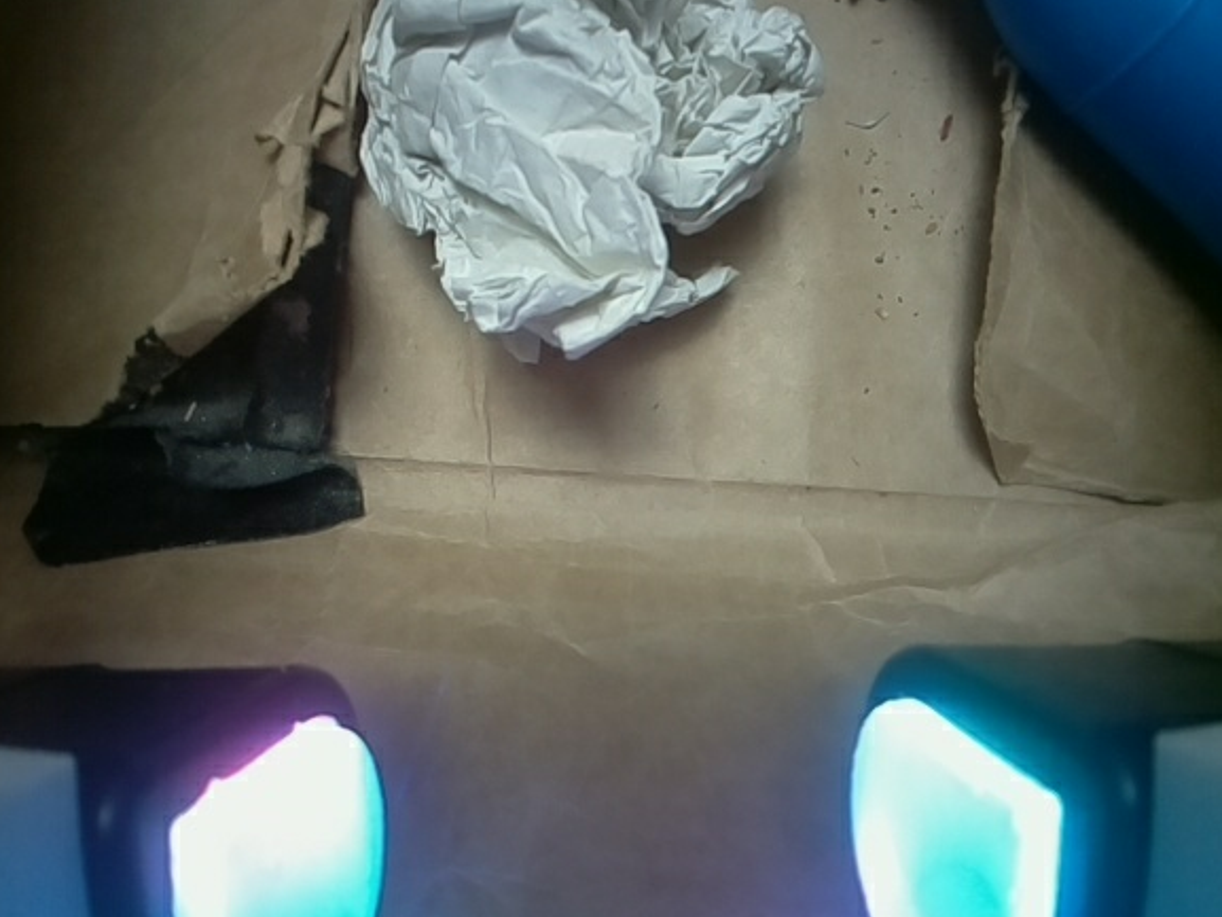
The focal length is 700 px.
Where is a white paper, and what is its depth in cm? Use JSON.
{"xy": [570, 136], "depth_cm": 7.9}
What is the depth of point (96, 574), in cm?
10.6
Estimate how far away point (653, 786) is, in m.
0.105
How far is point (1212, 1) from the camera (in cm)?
8.0
